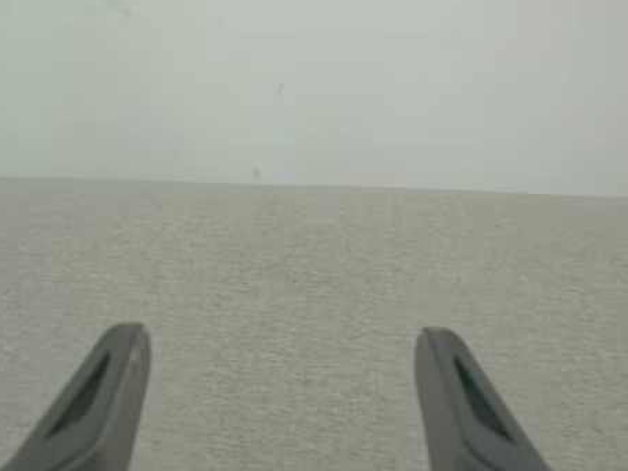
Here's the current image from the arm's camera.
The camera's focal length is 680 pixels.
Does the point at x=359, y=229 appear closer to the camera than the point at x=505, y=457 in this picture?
No.
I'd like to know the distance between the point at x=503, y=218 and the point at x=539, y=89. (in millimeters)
321
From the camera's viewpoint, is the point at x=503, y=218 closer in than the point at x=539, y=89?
Yes.
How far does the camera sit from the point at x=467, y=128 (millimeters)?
681
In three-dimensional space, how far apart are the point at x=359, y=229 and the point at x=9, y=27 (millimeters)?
494
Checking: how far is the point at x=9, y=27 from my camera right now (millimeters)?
671
